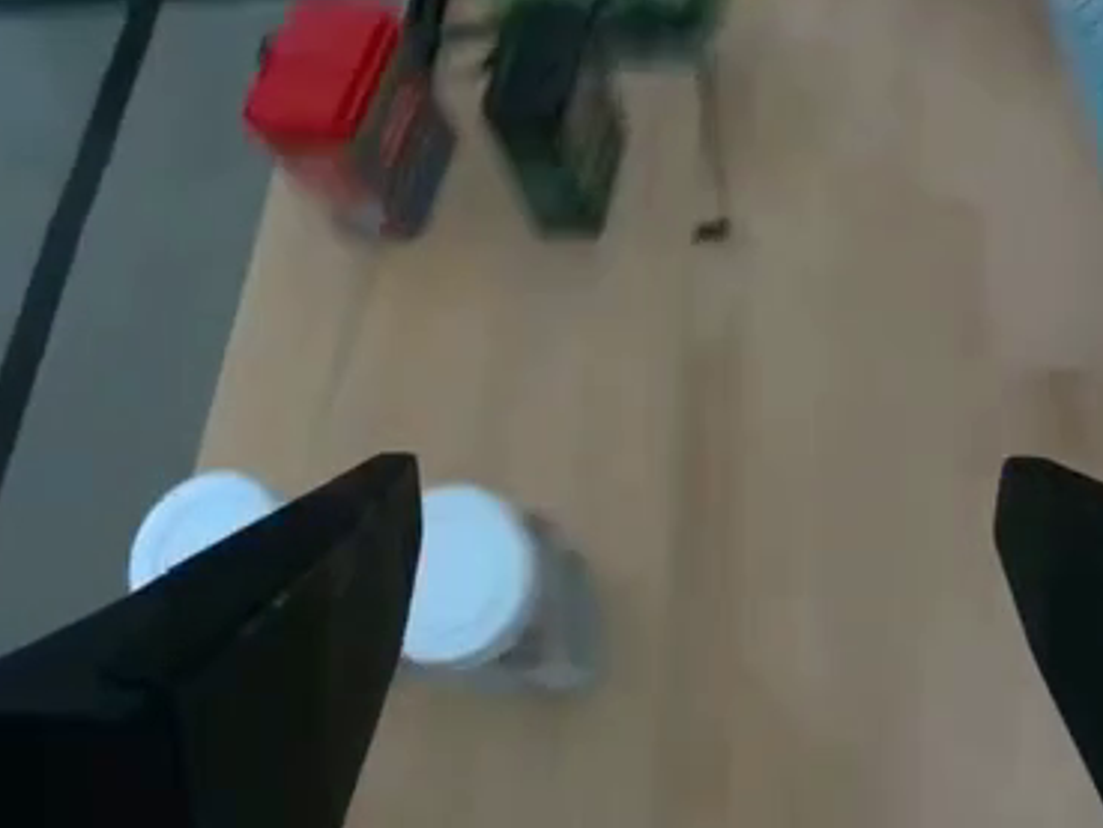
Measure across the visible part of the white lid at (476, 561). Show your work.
Actual size ≈ 4.2 cm
Endpoints: (463, 663), (486, 492)
Apparent size = √((486 - 463)² + (663 - 492)²) = 173 px
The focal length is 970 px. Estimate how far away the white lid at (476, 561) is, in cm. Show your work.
Depth = focal length × actual size / apparent size = 970 × 4.2 / 173 = 23.5 cm
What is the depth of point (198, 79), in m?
1.701
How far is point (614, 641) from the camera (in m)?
0.474
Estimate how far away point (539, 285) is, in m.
0.398
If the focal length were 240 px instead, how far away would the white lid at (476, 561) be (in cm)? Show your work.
Depth = focal length × actual size / apparent size = 240 × 4.2 / 173 = 5.8 cm
